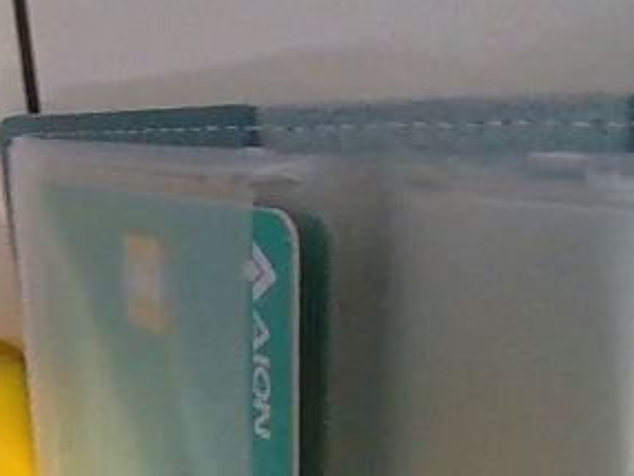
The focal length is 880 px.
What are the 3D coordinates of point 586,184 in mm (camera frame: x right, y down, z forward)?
(22, -4, 75)

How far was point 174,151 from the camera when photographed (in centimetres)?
11.2

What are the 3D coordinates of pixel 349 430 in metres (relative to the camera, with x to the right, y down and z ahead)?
(0.003, 0.021, 0.095)

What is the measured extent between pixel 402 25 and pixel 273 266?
28 mm

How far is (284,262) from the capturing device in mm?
82

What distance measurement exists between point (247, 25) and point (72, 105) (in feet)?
0.123

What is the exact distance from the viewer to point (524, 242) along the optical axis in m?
0.078

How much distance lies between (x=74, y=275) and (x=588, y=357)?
0.069 meters

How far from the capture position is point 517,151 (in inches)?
3.15

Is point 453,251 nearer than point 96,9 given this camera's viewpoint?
Yes

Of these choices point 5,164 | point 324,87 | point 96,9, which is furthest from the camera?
point 5,164

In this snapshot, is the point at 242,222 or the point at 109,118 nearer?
the point at 242,222

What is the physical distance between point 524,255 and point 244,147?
0.128ft

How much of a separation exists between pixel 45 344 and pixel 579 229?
0.082 meters

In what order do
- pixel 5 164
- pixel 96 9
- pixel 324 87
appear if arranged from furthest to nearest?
1. pixel 5 164
2. pixel 96 9
3. pixel 324 87

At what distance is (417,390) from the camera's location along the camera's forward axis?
0.287ft

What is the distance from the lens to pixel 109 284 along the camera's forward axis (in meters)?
0.110

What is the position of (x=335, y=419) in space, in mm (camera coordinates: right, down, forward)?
(2, 20, 96)

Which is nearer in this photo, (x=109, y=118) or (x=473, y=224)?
(x=473, y=224)

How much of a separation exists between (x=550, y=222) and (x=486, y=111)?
0.014 meters

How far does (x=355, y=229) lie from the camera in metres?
0.090

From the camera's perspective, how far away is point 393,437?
0.090m

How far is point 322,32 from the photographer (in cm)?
9.7
